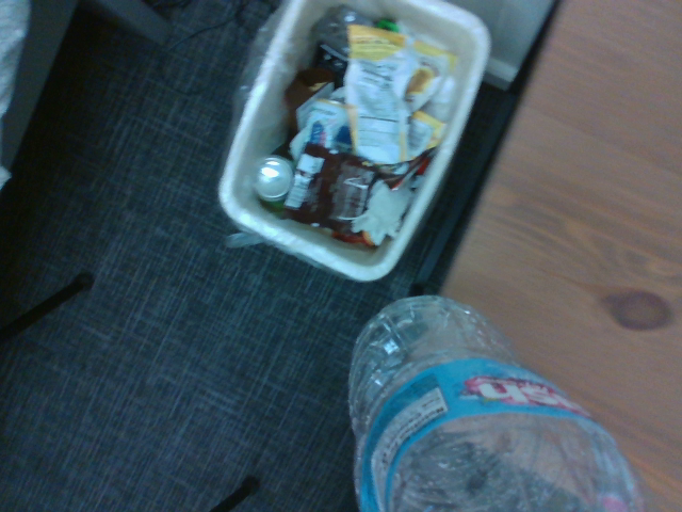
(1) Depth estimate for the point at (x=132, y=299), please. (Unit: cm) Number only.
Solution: 111.9
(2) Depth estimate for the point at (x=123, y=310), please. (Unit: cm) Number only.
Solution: 112.2
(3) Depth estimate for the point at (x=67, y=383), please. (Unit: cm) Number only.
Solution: 114.3
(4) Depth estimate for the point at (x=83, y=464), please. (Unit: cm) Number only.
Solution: 115.2
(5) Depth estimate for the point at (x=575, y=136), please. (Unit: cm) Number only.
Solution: 33.6
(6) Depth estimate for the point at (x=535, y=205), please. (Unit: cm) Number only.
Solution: 34.0
